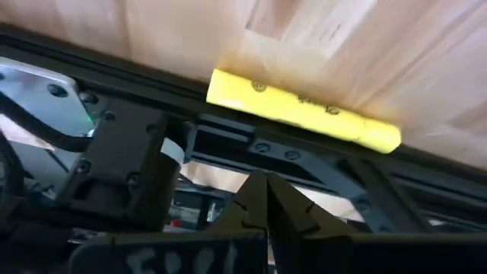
the yellow marker end-to-end length - 11.6 cm
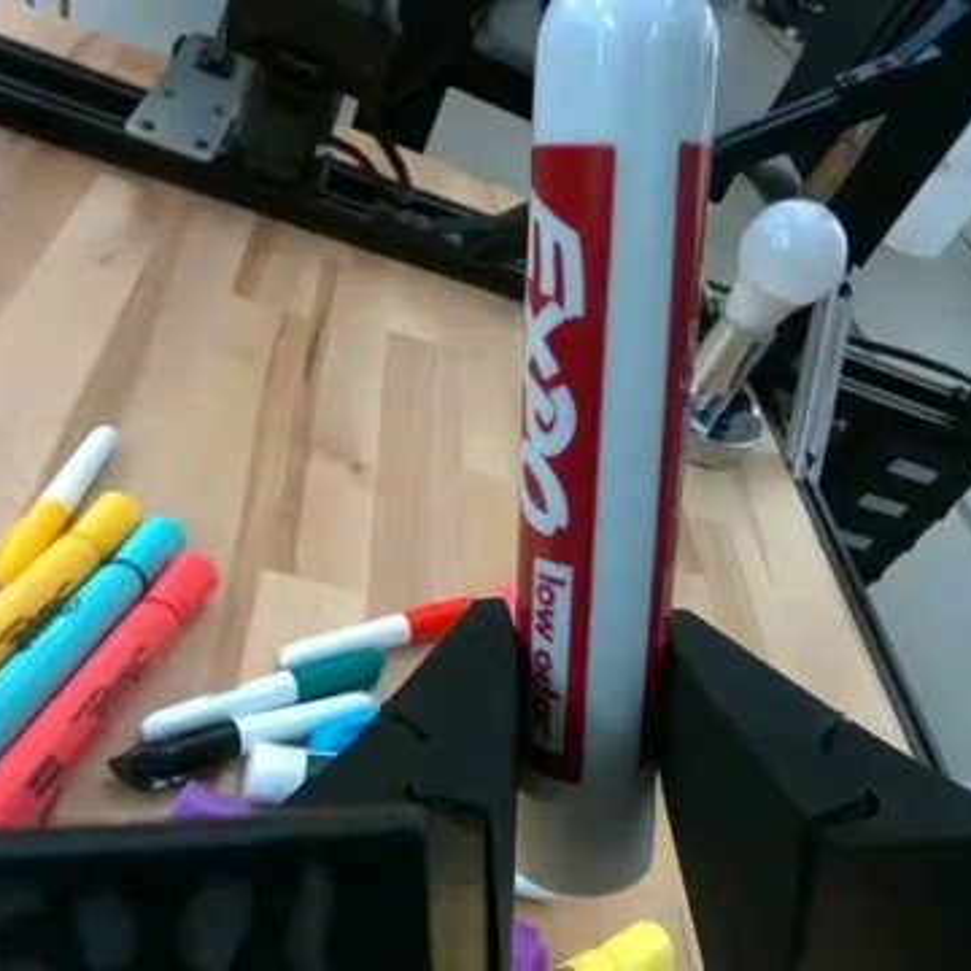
the red label end-to-end length - 6.3 cm
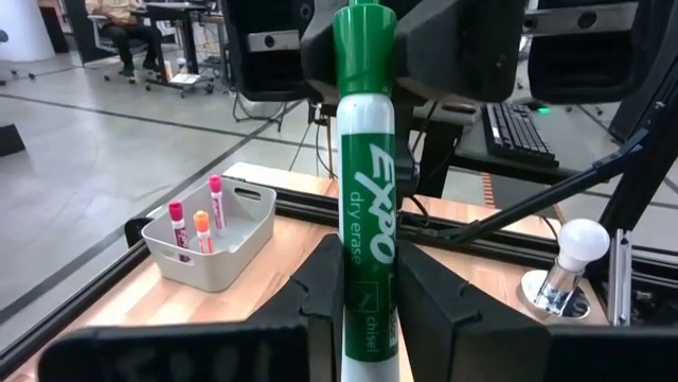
the barrel end-to-end length - 7.4 cm
